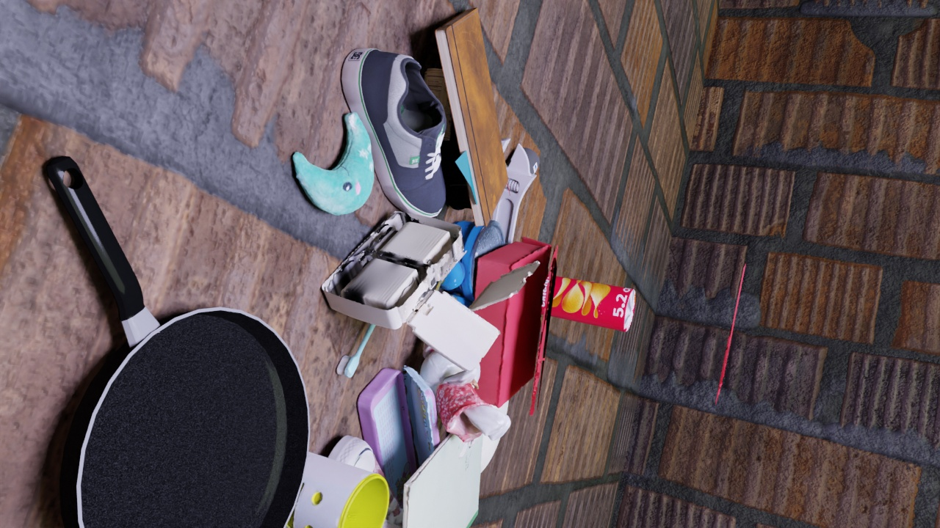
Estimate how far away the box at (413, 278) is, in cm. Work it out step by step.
Edges: (322, 285), (499, 332)
Real span ~ 19.1 cm
Span in the image = sqrt((499 - 322)**2 + (332 - 285)**2) = 183 px
Focal length ~ 670 px
Depth = focal length * real span / span in the image = 670 * 19.1 / 183 = 69.9 cm
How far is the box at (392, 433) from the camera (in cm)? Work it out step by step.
Edges: (405, 366), (398, 500)
Real span ~ 17.0 cm
Span in the image = sqrt((405 - 398)**2 + (500 - 366)**2) = 134 px
Depth = focal length * real span / span in the image = 670 * 17.0 / 134 = 85.0 cm
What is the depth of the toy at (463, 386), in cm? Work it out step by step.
Edges: (429, 342), (483, 434)
Real span ~ 13.5 cm
Span in the image = sqrt((483 - 429)**2 + (434 - 342)**2) = 107 px
Depth = focal length * real span / span in the image = 670 * 13.5 / 107 = 84.5 cm
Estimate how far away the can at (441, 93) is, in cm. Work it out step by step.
Edges: (431, 68), (448, 140)
Real span ~ 8.9 cm
Span in the image = sqrt((448 - 431)**2 + (140 - 68)**2) = 74 px
Depth = focal length * real span / span in the image = 670 * 8.9 / 74 = 80.6 cm
